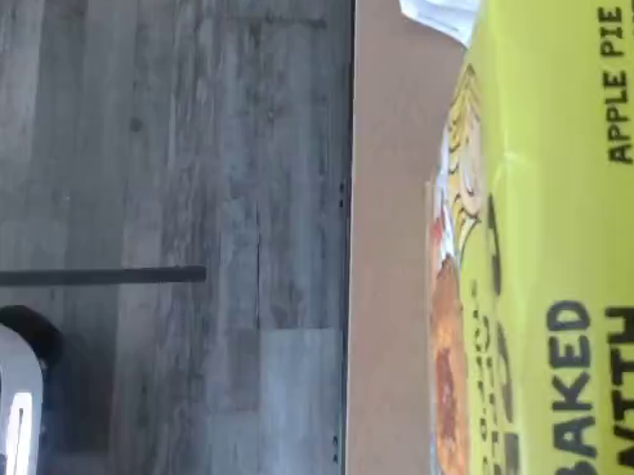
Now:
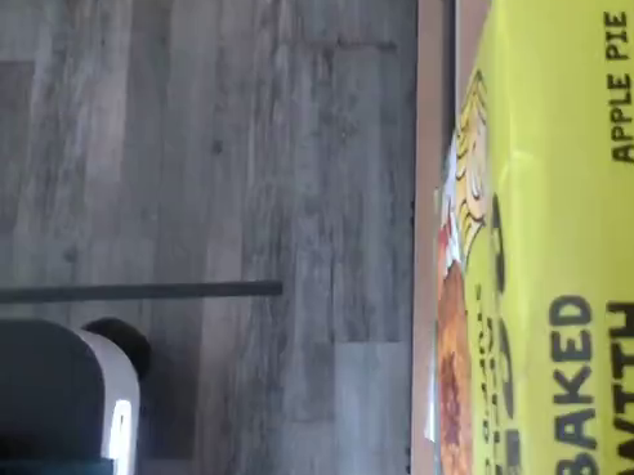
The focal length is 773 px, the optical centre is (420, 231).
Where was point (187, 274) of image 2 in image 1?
[103, 259]
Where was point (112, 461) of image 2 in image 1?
[7, 457]
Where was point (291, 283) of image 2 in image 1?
[215, 268]
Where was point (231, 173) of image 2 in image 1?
[151, 153]
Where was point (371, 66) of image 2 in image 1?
[300, 43]
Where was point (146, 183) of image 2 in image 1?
[59, 163]
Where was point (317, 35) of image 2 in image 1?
[244, 10]
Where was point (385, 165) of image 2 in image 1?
[315, 146]
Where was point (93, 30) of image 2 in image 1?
[3, 0]
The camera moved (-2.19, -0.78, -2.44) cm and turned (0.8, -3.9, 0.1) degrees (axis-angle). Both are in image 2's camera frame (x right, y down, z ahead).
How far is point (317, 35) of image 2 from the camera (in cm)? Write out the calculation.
In image 1: (244, 10)
Lens distortion: small
With the camera's turn undone = (244, 10) rotated by (-0.8, 3.9, -0.1) degrees = (299, 25)
Parallax in x = 299 − 317 = -18 px
Pixels from centre = 299 − 420 = -121 px
Depth = (focal length × move right − pixels from centre × move ahead) ÷ parallax = (773 × (-2.19) − (-121) × (-2.44)) ÷ (-18) = (-1692.87 − 295.24) ÷ (-18) = -1988.11 ÷ (-18) = 110.5 cm
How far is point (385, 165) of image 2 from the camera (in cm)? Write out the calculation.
In image 1: (315, 146)
Lens distortion: small
With the camera's turn undone = (315, 146) rotated by (-0.8, 3.9, -0.1) degrees = (368, 158)
Parallax in x = 368 − 385 = -17 px
Pixels from centre = 368 − 420 = -52 px
Depth = (focal length × move right − pixels from centre × move ahead) ÷ parallax = (773 × (-2.19) − (-52) × (-2.44)) ÷ (-17) = (-1692.87 − 126.88) ÷ (-17) = -1819.75 ÷ (-17) = 107.0 cm
